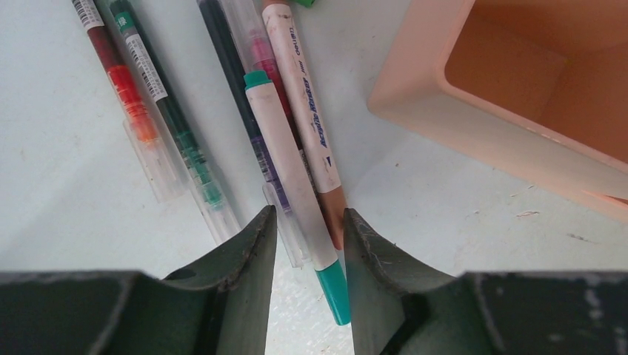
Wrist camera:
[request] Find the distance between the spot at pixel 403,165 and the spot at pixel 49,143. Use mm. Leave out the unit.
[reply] 176
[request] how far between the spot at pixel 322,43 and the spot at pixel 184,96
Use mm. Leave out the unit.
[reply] 72
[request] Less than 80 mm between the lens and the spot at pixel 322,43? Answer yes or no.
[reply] No
